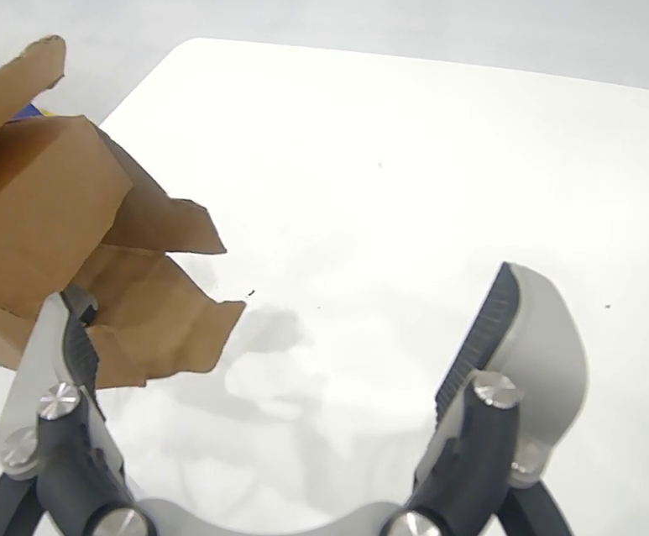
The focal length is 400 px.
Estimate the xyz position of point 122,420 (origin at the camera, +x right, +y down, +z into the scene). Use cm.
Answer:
(-19.7, 15.4, 37.9)

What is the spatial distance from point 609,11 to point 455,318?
172.6 centimetres

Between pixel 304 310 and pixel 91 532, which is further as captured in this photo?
pixel 304 310

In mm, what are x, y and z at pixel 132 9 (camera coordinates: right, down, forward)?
(-1345, -1873, 2665)

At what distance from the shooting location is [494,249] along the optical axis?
396 millimetres

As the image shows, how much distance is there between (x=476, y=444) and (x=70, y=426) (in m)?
0.075

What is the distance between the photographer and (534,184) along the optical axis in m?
0.422

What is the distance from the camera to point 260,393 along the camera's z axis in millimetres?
368

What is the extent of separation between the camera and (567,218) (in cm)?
39.6

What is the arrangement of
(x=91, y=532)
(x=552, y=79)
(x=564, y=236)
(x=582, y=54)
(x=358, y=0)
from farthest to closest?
1. (x=358, y=0)
2. (x=582, y=54)
3. (x=552, y=79)
4. (x=564, y=236)
5. (x=91, y=532)

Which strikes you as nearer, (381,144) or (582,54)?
(381,144)

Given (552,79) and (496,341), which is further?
(552,79)

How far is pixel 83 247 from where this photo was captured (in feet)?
0.456

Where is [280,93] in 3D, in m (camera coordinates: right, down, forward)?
(-0.058, -0.259, 0.590)

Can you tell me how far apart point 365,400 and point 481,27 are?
1736 mm

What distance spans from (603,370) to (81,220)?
36.4 cm

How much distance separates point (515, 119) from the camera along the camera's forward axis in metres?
0.468

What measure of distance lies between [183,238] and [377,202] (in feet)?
0.971

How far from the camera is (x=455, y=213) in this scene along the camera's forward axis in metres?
0.424

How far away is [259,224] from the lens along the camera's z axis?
470mm

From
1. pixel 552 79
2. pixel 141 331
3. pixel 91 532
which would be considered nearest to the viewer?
pixel 91 532

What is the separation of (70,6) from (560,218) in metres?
4.234

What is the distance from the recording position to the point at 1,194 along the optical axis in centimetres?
11.2
